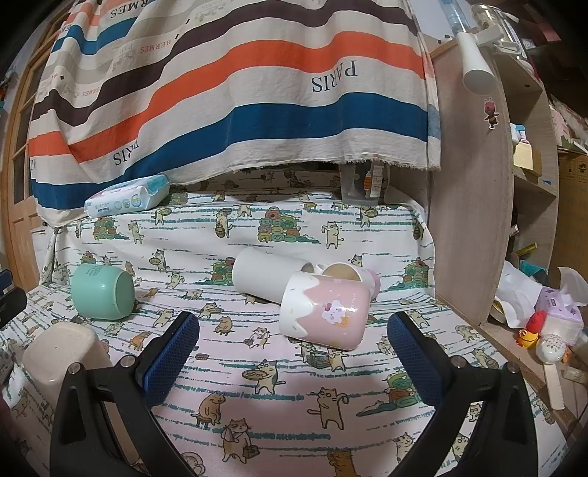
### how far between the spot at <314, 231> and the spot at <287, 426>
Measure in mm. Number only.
321

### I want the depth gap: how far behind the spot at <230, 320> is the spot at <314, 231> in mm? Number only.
101

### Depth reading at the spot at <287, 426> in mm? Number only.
147

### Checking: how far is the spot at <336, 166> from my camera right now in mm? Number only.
545

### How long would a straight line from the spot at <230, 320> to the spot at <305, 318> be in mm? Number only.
134

